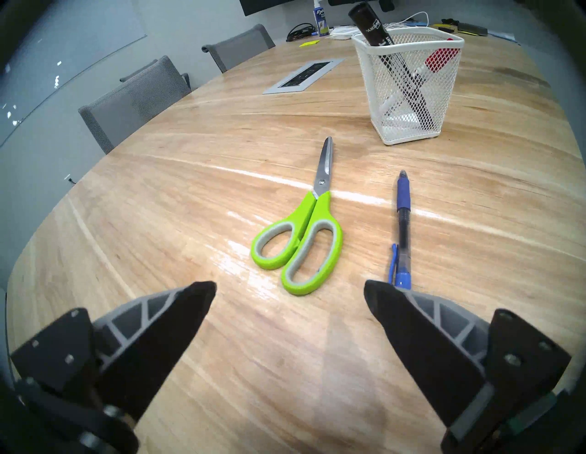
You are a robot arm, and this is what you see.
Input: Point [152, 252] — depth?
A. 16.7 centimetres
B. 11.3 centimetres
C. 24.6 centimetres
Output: C
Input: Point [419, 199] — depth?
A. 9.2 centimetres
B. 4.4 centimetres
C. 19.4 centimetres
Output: C
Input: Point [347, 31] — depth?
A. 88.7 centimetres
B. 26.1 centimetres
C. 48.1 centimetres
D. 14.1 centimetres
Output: A
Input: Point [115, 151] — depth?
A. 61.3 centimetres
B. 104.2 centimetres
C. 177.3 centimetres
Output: A
